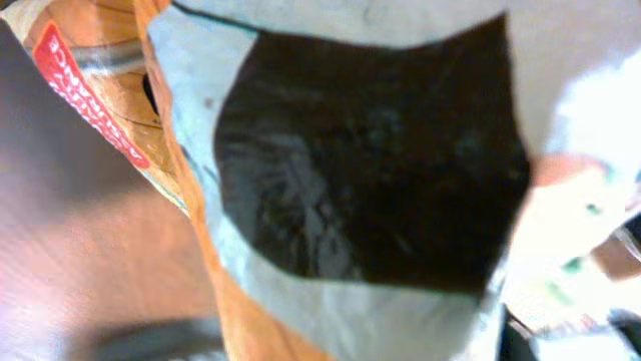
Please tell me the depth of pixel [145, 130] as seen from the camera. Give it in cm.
8.8 centimeters

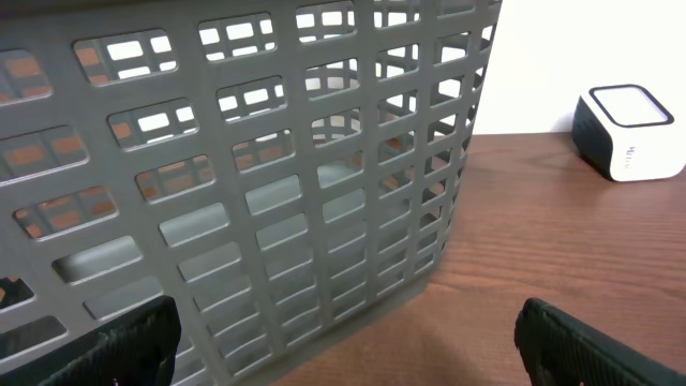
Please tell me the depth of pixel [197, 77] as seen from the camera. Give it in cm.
11.6 centimeters

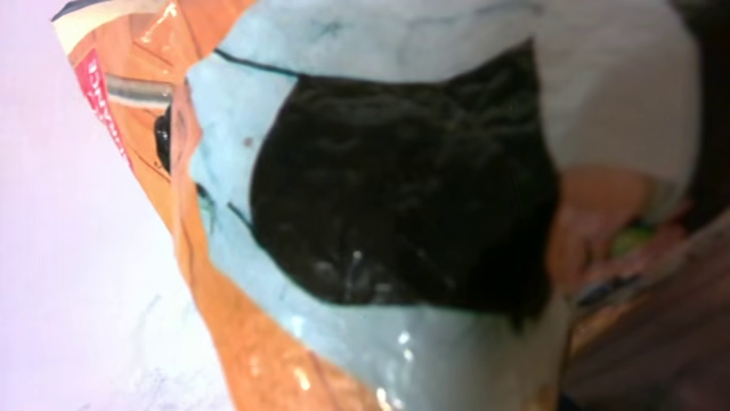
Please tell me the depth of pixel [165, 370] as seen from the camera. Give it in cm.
20.2 centimeters

